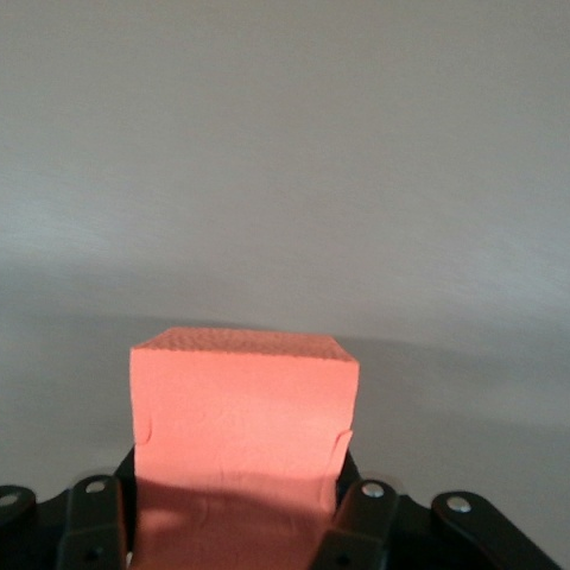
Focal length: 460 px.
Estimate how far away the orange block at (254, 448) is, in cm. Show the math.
Real size: about 5.6 cm
Edges: (135, 448), (346, 448)
Apparent size = 346 - 135 = 211 px
Depth = focal length * real size / apparent size = 460 * 5.6 / 211 = 12.2 cm
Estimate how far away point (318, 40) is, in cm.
23.4
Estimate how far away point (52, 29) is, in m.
0.243
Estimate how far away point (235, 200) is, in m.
0.238
